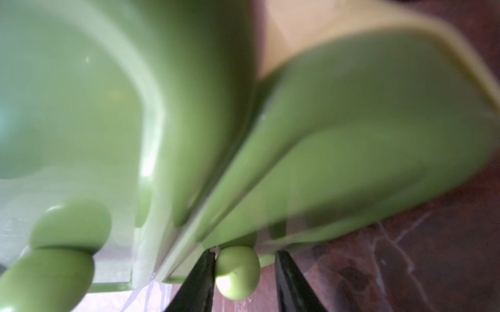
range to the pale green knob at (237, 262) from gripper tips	1.2 cm
